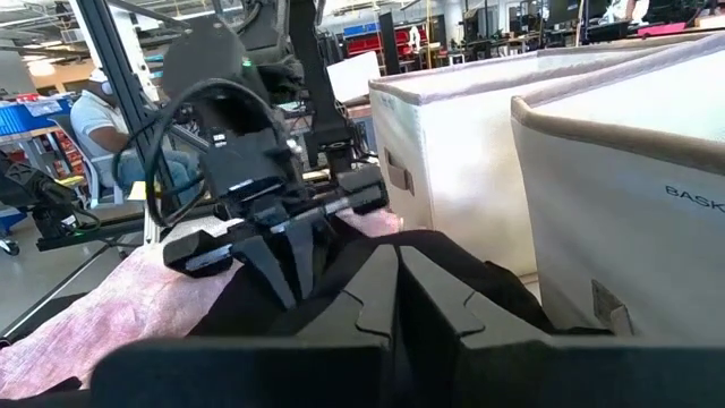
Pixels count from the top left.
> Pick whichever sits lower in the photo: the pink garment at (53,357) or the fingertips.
The pink garment at (53,357)
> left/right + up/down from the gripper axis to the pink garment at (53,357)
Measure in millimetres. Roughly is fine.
Left: 318 millimetres / down: 213 millimetres
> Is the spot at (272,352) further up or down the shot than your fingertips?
Down
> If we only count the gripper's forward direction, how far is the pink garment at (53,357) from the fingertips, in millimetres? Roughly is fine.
Approximately 187 millimetres
